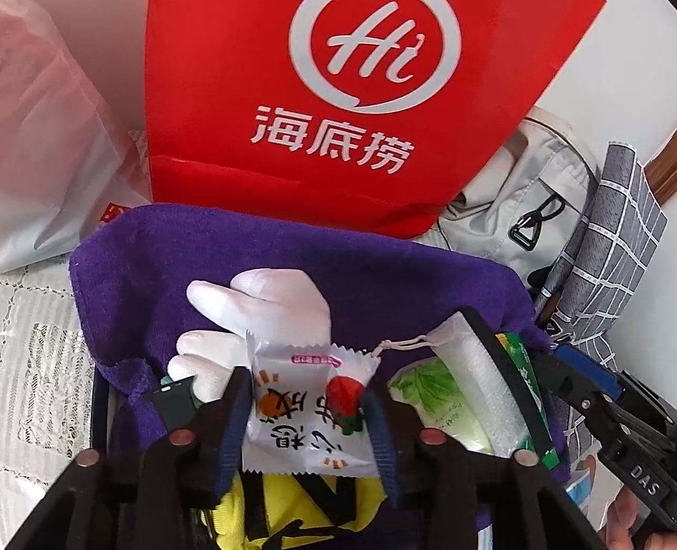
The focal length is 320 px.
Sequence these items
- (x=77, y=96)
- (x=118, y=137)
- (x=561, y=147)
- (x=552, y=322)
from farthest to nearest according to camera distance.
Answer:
1. (x=552, y=322)
2. (x=561, y=147)
3. (x=118, y=137)
4. (x=77, y=96)

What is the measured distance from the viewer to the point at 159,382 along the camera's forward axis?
142mm

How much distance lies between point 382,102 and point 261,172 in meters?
0.09

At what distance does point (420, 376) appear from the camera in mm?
186

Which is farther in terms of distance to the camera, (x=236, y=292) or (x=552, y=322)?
(x=552, y=322)

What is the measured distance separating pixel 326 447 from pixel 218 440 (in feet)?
0.18

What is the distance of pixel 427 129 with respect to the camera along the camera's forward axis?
0.18 meters

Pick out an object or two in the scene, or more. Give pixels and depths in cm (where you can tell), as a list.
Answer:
- purple towel [143,265]: 16.1 cm
- white glove [270,307]: 15.7 cm
- yellow mesh pouch [291,512]
- white snack packet [307,423]: 11.7 cm
- red paper bag [344,65]: 13.7 cm

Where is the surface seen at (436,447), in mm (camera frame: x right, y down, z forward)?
(26, 43, 72)

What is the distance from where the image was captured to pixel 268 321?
15.4 centimetres

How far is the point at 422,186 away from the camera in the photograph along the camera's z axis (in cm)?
22.0

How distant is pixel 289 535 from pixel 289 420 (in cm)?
6.5

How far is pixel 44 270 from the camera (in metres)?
0.15

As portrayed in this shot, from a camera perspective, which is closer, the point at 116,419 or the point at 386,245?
the point at 116,419

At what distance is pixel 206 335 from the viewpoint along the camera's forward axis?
0.16 m

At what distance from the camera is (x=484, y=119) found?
0.561 feet

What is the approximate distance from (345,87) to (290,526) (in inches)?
8.65

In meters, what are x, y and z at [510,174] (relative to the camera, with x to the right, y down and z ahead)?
(0.152, -0.089, 0.245)
